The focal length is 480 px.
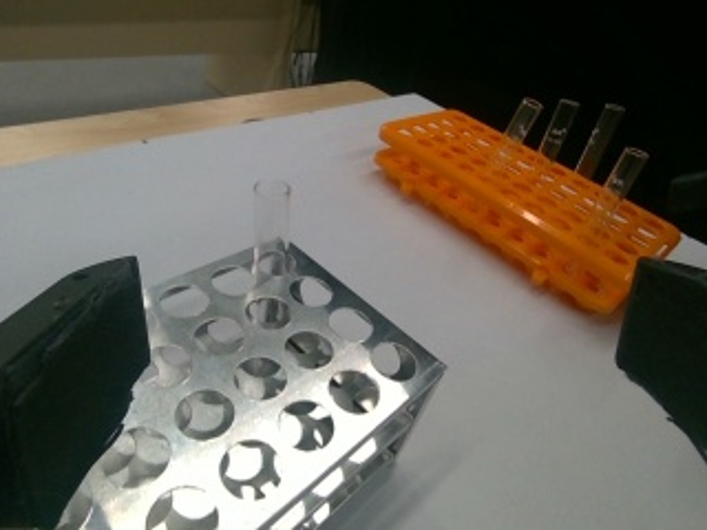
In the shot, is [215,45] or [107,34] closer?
[107,34]

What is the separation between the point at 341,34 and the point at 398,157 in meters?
1.135

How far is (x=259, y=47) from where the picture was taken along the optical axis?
5.756 feet

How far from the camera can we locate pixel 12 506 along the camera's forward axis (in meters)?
0.056

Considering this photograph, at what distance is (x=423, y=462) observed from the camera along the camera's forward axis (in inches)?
9.48

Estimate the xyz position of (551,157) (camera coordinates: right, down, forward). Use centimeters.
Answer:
(16.2, -8.8, 40.2)

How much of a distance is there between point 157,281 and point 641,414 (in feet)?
1.014

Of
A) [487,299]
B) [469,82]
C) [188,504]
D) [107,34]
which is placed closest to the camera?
[188,504]

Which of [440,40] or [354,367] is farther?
[440,40]

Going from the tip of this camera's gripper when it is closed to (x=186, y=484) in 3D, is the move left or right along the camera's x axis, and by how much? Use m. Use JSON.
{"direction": "left", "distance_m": 0.052}

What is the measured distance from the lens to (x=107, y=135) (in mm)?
448

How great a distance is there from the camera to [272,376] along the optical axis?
6.68 inches

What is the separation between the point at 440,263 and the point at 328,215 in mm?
98

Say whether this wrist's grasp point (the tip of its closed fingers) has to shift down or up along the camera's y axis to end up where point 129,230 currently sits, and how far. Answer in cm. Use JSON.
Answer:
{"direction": "up", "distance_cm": 2.5}

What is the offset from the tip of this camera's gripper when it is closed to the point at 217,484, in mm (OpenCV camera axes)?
(-43, 61, 23)

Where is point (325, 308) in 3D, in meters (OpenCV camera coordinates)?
(-0.012, 0.018, 0.201)

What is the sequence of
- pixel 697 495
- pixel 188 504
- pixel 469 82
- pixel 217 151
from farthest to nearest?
1. pixel 469 82
2. pixel 217 151
3. pixel 697 495
4. pixel 188 504

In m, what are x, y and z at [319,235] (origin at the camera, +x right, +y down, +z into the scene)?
(-0.027, -0.023, 0.367)

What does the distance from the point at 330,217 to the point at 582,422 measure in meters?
0.227

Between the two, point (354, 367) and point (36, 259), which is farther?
point (36, 259)

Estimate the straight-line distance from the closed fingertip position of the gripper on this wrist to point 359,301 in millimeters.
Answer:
99

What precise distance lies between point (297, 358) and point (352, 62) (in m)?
1.458

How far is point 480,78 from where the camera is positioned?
1.242 meters

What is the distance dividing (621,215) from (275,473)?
36.8 cm

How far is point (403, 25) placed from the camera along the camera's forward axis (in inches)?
54.73

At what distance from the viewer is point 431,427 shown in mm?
258

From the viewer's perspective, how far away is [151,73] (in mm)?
1858
